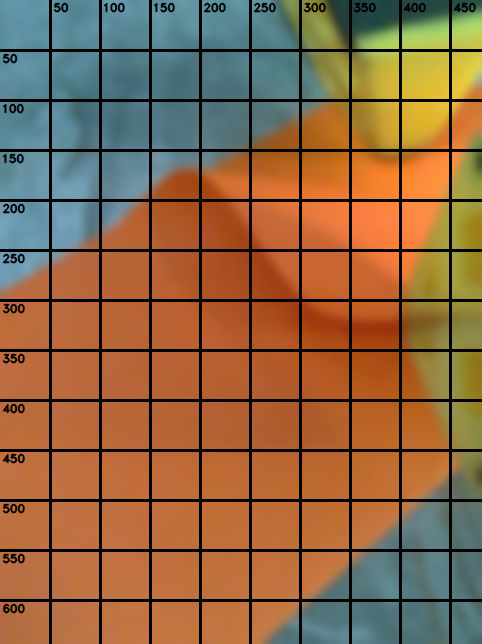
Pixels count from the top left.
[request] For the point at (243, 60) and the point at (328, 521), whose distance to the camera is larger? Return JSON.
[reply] {"estimate": "point at (243, 60)"}
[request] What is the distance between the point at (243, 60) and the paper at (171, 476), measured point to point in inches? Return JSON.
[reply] {"estimate_in": 5.4}
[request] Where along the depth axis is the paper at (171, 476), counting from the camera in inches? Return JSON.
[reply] {"estimate_in": 3.7}
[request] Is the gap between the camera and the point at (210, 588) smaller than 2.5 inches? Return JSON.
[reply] {"estimate": false}
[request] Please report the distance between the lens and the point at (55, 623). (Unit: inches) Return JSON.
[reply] {"estimate_in": 3.3}
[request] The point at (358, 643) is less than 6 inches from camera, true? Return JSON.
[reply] {"estimate": true}
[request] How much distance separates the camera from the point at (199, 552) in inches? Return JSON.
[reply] {"estimate_in": 3.4}
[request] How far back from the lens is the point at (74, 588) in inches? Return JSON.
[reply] {"estimate_in": 3.4}
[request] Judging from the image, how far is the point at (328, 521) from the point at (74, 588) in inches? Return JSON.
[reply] {"estimate_in": 1.9}
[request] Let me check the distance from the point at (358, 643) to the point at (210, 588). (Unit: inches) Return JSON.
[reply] {"estimate_in": 1.1}
